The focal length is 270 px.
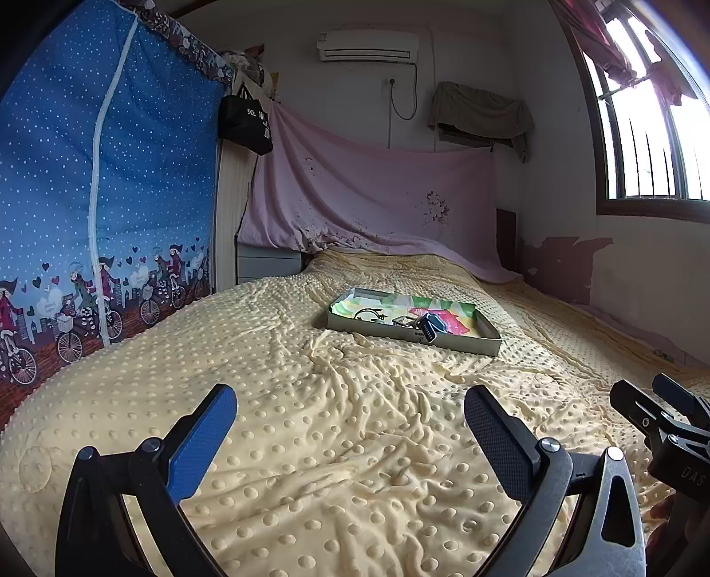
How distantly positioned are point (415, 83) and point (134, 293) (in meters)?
2.267

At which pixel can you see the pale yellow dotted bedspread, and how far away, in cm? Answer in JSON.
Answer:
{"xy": [355, 444], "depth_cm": 24.6}

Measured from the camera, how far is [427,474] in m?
0.194

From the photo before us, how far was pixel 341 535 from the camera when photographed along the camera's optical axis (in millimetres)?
139

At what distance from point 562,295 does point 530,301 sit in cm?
26.6

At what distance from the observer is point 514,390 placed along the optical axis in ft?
1.114

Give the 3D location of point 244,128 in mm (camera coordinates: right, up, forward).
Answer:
(-538, 919, 1089)

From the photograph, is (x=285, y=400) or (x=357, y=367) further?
(x=357, y=367)

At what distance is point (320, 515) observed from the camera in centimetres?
15.4

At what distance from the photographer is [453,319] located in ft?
2.191

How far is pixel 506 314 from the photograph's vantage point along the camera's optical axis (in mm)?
782

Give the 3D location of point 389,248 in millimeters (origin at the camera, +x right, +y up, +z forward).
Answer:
(224, 345, 1519)

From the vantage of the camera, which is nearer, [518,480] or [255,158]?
[518,480]

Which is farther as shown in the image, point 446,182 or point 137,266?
point 446,182

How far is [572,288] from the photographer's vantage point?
1114mm

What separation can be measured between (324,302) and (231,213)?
1.147m

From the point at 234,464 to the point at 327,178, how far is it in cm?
184.9

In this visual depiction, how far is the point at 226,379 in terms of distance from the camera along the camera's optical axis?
30.4cm
